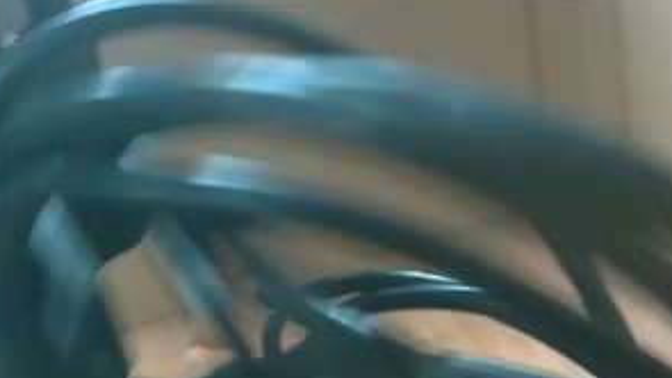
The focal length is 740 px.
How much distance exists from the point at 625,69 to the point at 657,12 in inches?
4.42

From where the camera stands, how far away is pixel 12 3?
156 mm

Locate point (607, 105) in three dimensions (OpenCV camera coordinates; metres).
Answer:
(0.352, -0.106, 0.995)

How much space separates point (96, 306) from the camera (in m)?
0.086

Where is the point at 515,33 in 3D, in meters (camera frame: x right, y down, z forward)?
(0.223, -0.192, 0.954)

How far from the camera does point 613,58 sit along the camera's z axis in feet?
3.203

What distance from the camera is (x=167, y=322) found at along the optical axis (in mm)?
984

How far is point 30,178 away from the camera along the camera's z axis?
3.36 inches

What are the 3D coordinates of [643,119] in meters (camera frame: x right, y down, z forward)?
(0.387, -0.086, 0.963)

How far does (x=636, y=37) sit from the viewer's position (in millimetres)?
925

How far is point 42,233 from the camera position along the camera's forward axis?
8.5cm

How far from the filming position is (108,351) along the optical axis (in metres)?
0.089

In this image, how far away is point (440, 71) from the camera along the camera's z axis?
3.134 ft
